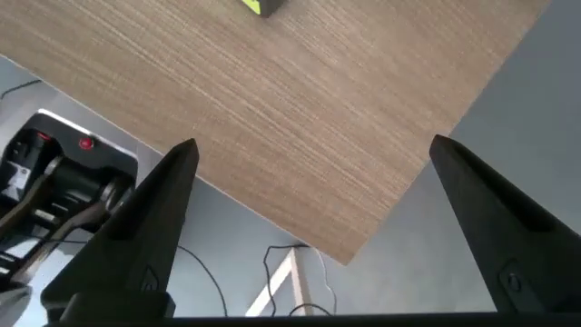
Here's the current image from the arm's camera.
What depth would a depth sensor at the camera report for the surface at (266, 203)?
26.9 cm
What's the depth of the surface at (570, 210) in this frame?
111.8 cm
Please report the distance between the lens and the surface at (543, 123).
105.0 cm
Estimate how far from the lens the surface at (437, 257) is.
111.9 cm
The surface at (540, 131) — depth?
105.3 cm
What's the as-the-crow-flies distance from the surface at (570, 210) to the surface at (382, 300)?
79.3 cm
Determine whether the surface at (382, 300) is located at a distance greater than 240 cm from the camera.
no
